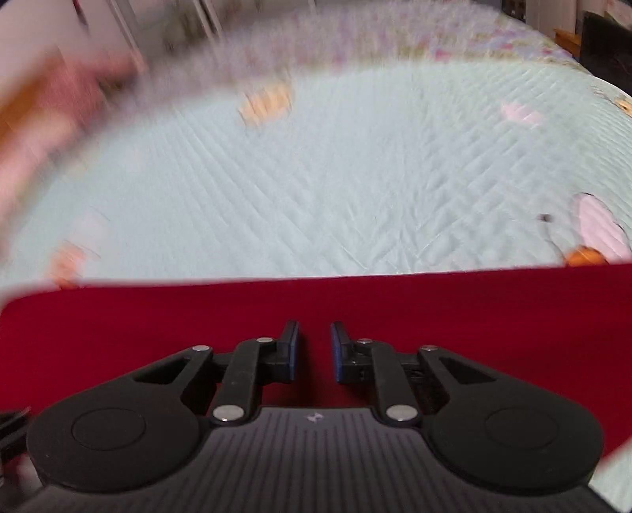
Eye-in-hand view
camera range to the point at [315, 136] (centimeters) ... 34
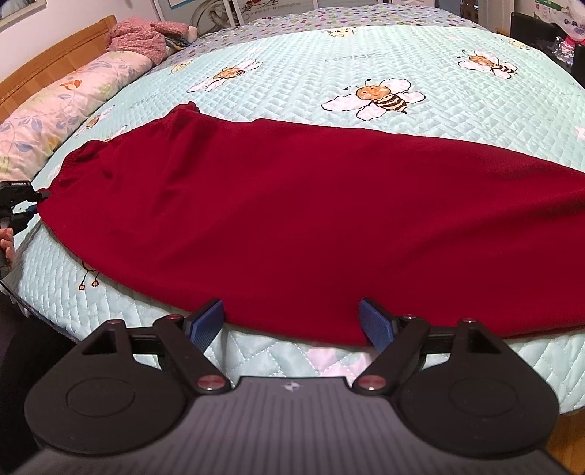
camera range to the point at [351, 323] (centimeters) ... 15
